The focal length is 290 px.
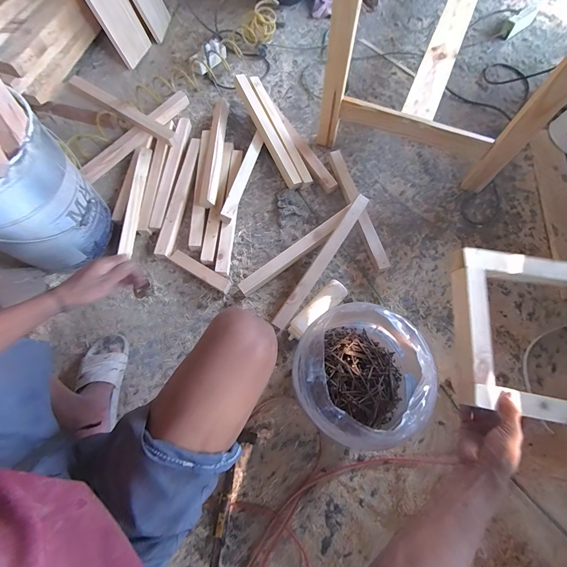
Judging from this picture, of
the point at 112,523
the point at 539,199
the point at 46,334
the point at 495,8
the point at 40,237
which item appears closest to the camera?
the point at 112,523

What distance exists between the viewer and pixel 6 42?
0.888m

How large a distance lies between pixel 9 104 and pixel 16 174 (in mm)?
120

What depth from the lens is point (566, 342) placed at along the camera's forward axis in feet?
2.573

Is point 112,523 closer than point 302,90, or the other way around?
point 112,523

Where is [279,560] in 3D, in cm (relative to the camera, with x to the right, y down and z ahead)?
(-0.8, 60.4, 63.3)

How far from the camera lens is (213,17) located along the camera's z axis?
1223mm

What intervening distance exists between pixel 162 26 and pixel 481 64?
4.207 ft

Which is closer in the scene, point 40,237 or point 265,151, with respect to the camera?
point 40,237

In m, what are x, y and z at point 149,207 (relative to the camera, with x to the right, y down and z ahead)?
(-0.415, -0.236, 0.897)

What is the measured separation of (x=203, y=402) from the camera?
0.367 m

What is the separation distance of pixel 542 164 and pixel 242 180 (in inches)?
39.17

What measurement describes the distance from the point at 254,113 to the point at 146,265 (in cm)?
64.9

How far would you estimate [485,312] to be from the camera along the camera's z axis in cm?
47.2

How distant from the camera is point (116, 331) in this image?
0.791 meters

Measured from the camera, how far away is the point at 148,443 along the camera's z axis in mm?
363

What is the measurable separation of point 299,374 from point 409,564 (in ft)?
0.866

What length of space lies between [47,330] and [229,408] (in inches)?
27.96

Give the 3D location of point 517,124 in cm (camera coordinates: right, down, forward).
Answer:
(57.9, -39.2, 71.9)

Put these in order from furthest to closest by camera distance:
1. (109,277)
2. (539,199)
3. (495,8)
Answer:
1. (495,8)
2. (539,199)
3. (109,277)

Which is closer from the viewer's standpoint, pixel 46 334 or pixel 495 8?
pixel 46 334

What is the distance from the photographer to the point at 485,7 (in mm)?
1282

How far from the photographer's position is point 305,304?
0.811 m
